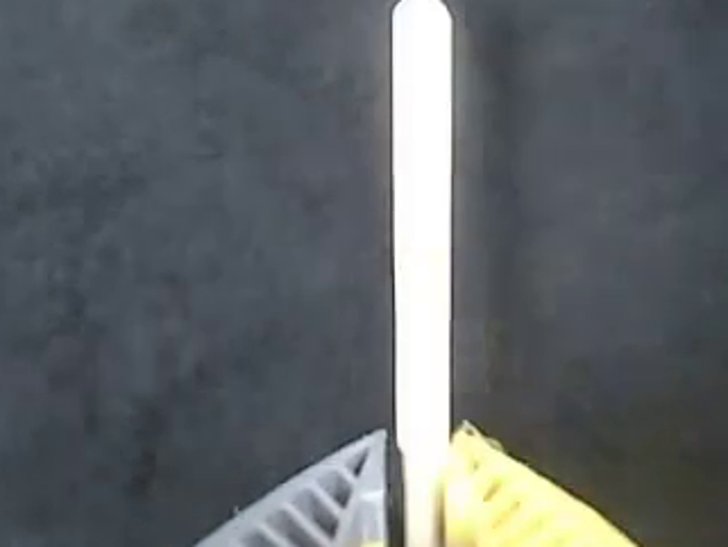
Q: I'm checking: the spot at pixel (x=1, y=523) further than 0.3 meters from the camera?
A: No
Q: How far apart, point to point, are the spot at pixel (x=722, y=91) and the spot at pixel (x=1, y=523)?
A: As the crow flies, the spot at pixel (x=722, y=91) to the spot at pixel (x=1, y=523) is 0.109 meters.
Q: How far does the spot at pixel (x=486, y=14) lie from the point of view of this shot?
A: From the lens, the spot at pixel (x=486, y=14) is about 0.119 meters away.
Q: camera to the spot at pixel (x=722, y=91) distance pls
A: From the lens, the spot at pixel (x=722, y=91) is about 0.120 meters away.
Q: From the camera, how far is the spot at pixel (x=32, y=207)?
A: The spot at pixel (x=32, y=207) appears at a camera distance of 0.129 meters.
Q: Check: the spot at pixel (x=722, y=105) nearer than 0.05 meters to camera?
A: No
